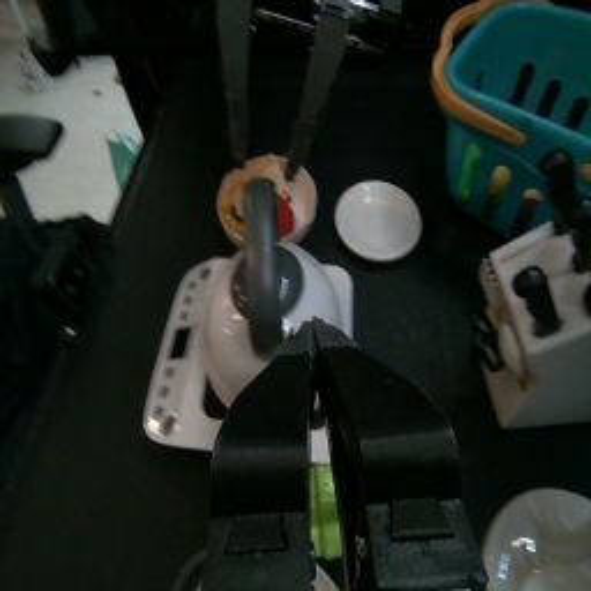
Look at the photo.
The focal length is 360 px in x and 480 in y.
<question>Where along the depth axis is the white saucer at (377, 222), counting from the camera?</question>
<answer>0.443 m</answer>
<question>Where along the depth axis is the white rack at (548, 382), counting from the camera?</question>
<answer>0.265 m</answer>
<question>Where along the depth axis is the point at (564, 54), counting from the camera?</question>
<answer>0.410 m</answer>
